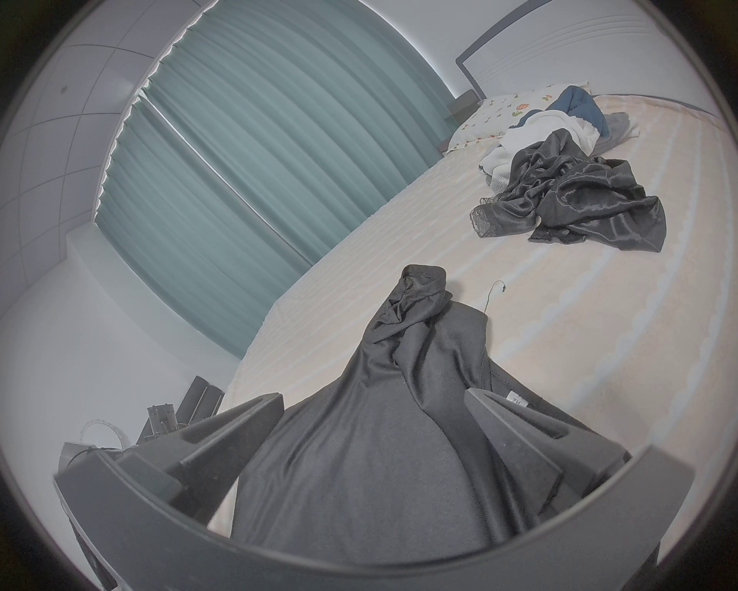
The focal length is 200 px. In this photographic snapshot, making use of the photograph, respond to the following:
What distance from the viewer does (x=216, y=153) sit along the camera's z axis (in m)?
1.077

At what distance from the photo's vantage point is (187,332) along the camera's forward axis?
1788 millimetres

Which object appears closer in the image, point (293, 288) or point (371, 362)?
point (371, 362)

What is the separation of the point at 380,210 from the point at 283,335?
2.650ft

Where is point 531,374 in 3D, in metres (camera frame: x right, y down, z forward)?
(0.148, 0.071, 0.142)

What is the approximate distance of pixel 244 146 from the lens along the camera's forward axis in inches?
42.87

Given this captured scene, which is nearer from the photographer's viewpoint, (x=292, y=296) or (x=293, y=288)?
(x=292, y=296)

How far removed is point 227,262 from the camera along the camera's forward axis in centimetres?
155.8

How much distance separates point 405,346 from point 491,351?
0.325 feet

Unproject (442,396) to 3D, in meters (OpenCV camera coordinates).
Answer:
(0.075, 0.101, 0.182)

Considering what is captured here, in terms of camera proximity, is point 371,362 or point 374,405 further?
point 371,362

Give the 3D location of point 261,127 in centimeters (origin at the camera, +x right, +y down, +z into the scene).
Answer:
(-75.5, -119.6, 103.7)

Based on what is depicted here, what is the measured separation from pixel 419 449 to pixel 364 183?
1.527 metres

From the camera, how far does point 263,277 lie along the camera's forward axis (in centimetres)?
167.2

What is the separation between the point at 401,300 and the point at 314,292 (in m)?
0.614

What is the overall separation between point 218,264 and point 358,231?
142.0 centimetres

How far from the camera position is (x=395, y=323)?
27.3 centimetres

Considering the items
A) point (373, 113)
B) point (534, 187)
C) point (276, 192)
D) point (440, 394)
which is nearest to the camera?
point (440, 394)

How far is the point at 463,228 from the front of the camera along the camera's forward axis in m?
0.372

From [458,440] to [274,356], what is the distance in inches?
24.89

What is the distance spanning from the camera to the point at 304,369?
0.429 metres

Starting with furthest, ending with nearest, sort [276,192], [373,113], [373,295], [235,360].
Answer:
1. [235,360]
2. [276,192]
3. [373,113]
4. [373,295]

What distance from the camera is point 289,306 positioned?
38.21 inches
